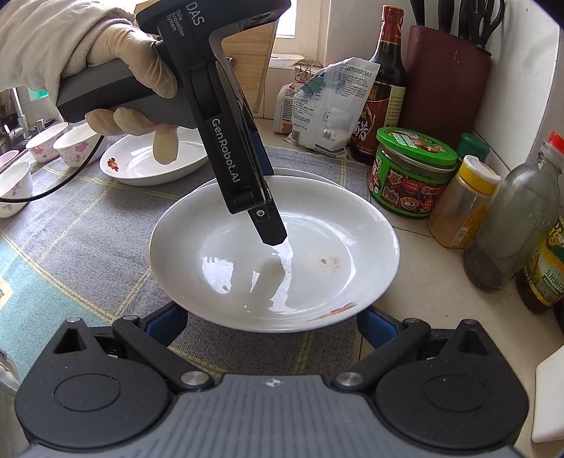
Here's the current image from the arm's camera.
Query: I'd like the distance from the camera to point x=188, y=325.
Options: 18 cm | 9 cm
Result: 18 cm
Query: What's the depth of point x=123, y=114 in this frame?
Options: 15 cm | 25 cm | 40 cm
Result: 15 cm
Query: Verify: point x=378, y=356 has smaller depth from the camera than point x=332, y=293.
Options: Yes | No
Result: Yes
Query: What distance is point x=320, y=340 from the camera at?
Options: 17 cm | 33 cm | 9 cm
Result: 17 cm
